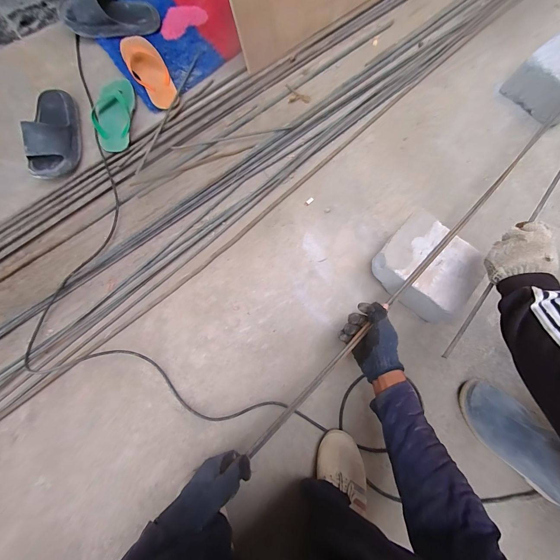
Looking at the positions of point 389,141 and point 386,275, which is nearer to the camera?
point 386,275

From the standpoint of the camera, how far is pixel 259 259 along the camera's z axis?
638 millimetres

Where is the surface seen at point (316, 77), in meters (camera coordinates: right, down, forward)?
(0.118, -0.654, 0.806)

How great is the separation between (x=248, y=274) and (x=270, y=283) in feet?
0.199

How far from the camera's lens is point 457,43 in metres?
0.869

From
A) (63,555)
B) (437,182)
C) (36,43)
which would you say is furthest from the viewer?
(36,43)

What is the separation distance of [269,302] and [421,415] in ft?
1.204

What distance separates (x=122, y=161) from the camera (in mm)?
703

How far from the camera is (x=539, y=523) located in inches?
19.73

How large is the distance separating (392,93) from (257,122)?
0.440 m

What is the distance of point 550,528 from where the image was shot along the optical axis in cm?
49.7

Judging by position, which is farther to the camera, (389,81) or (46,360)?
(389,81)

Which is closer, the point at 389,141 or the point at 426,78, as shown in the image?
the point at 389,141

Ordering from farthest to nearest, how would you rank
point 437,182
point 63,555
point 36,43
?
point 36,43 → point 437,182 → point 63,555

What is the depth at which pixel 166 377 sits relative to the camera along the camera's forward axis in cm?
56.2

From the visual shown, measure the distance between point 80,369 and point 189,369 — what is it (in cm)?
25.2

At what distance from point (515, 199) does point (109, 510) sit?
1.234 metres

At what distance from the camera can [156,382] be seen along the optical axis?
0.559 meters

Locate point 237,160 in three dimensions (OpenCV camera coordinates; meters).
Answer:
(-0.120, -0.341, 0.710)

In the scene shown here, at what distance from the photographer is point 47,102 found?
0.719 m

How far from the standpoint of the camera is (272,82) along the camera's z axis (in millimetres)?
793

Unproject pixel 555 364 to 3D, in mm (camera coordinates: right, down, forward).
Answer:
(303, 93, 274)

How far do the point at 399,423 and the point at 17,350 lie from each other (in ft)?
2.706
